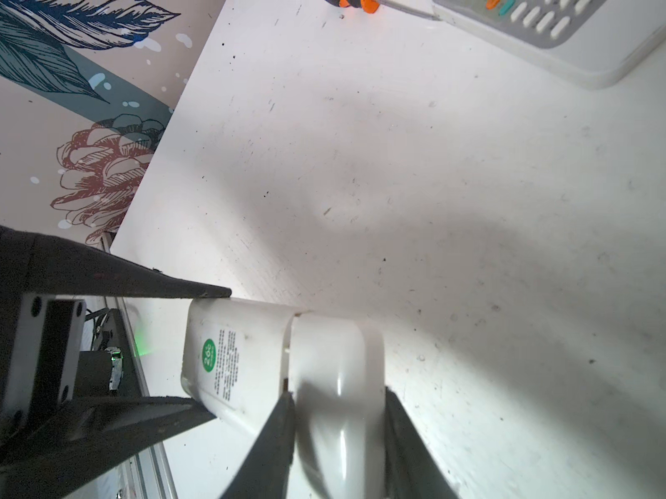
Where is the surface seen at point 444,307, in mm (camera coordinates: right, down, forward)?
(65, 31, 161)

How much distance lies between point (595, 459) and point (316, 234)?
19.3cm

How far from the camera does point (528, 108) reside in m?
0.16

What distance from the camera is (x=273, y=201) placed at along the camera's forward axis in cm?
27.6

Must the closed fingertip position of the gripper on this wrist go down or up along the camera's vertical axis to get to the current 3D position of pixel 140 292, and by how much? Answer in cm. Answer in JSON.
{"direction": "up", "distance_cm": 3.0}

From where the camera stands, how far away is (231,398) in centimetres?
12.6

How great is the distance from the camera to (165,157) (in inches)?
18.55

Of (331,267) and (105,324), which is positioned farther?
(105,324)

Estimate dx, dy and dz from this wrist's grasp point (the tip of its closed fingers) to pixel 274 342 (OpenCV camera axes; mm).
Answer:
(-24, -15, 16)

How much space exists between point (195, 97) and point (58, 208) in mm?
325

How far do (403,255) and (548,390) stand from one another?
0.312 ft

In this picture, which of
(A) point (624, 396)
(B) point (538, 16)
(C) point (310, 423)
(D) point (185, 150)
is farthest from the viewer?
(D) point (185, 150)

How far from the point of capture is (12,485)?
4.00 inches

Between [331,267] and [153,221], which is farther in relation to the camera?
[153,221]

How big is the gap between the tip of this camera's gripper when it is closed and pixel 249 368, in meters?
0.04

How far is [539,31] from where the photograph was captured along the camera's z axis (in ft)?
0.48

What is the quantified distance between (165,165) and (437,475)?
53.0cm

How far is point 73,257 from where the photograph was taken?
0.379 feet

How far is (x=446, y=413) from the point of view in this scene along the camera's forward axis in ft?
0.49

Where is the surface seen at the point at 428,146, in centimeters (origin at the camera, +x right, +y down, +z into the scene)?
(6.5, -6.6, 18.8)

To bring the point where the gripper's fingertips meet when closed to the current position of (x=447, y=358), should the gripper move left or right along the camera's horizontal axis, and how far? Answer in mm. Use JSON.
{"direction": "right", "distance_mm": 63}

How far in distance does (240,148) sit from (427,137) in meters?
0.23

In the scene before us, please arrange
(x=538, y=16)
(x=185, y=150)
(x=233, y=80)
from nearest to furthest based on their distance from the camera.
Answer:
(x=538, y=16) < (x=233, y=80) < (x=185, y=150)

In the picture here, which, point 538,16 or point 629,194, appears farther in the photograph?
point 538,16

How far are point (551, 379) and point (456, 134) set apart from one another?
13.7 cm

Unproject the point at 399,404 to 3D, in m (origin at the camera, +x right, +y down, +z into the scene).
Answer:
(0.020, 0.044, 0.085)

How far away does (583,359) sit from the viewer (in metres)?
0.12
